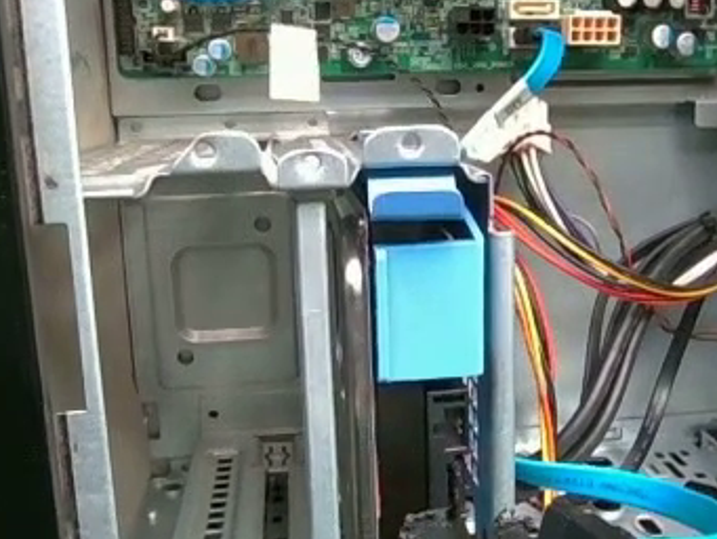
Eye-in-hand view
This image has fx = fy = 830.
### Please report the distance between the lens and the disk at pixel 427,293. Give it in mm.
157

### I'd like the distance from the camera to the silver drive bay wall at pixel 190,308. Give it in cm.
31.3

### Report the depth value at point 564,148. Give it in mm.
308

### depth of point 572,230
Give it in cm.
28.3

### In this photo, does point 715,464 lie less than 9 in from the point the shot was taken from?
no

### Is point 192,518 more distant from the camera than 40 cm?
no

